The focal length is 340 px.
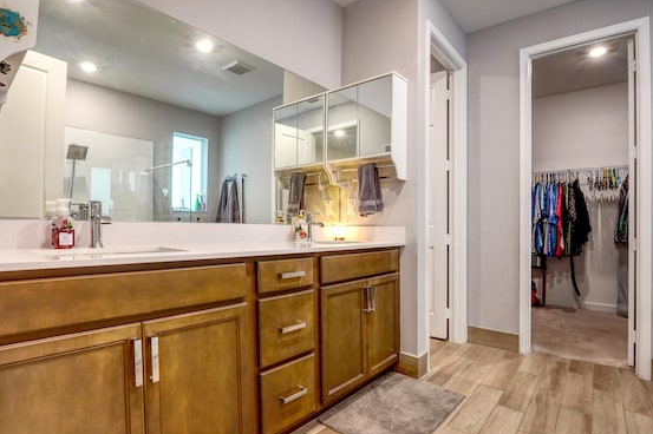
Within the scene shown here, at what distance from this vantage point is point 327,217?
2.57m

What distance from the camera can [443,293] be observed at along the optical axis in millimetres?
2915

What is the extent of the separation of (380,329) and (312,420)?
2.07 ft

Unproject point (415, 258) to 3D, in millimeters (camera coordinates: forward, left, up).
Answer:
(2255, -594, -281)

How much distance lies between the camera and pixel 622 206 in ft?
12.3

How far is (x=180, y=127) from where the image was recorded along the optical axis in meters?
1.78

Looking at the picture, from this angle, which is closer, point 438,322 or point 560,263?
point 438,322

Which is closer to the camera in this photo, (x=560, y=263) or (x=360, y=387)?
(x=360, y=387)

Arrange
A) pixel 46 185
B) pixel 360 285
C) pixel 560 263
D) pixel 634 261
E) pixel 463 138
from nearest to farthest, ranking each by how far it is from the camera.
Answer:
pixel 46 185, pixel 360 285, pixel 634 261, pixel 463 138, pixel 560 263

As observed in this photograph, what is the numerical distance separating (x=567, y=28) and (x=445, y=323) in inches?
98.5

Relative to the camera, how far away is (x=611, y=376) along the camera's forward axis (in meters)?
2.19

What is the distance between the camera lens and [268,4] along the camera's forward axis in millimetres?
2155

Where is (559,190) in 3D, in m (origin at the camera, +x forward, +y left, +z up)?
(4.07, -2.84, 0.32)

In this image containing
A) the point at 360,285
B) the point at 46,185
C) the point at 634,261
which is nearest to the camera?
the point at 46,185

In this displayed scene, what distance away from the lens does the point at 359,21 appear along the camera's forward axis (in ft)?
8.53

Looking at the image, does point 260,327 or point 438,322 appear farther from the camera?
point 438,322

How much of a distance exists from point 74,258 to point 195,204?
81cm

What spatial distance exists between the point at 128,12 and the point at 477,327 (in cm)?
312

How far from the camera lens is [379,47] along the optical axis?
2.48m

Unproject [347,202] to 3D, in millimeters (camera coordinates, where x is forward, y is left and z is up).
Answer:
(2569, -165, 109)

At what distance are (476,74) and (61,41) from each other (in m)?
2.85

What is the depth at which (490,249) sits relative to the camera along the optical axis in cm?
280

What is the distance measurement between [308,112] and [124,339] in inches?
71.8
